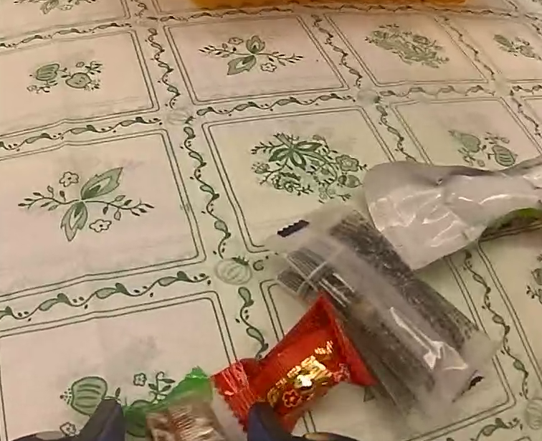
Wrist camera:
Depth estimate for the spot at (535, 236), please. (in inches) 9.4 inches
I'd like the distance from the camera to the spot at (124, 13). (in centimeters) 29.8 centimeters
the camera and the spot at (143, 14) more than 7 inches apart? Yes
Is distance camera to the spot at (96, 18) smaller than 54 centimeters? Yes
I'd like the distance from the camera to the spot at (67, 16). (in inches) 11.5 inches
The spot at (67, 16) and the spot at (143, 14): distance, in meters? 0.046 meters
